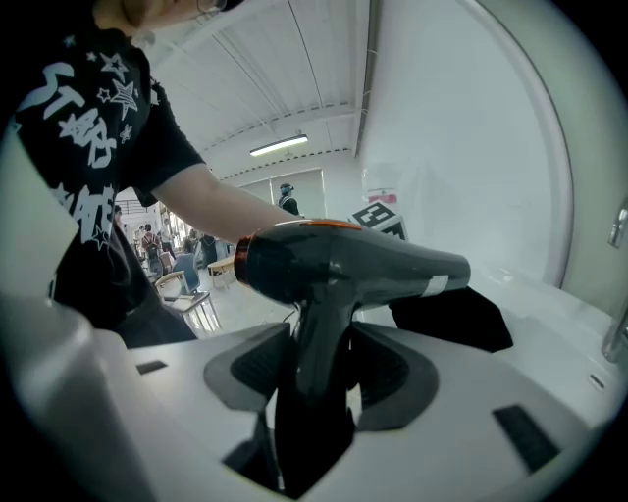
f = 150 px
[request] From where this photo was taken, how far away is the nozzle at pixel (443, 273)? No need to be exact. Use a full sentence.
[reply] The nozzle at pixel (443, 273) is at a depth of 11 cm.
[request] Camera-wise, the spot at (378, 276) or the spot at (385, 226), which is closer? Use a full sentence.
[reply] Between the spot at (378, 276) and the spot at (385, 226), the one that comes first in depth is the spot at (378, 276).
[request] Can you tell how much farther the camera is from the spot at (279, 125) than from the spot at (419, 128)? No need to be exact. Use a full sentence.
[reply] Compared with the spot at (419, 128), the spot at (279, 125) is farther from the lens by 146 cm.
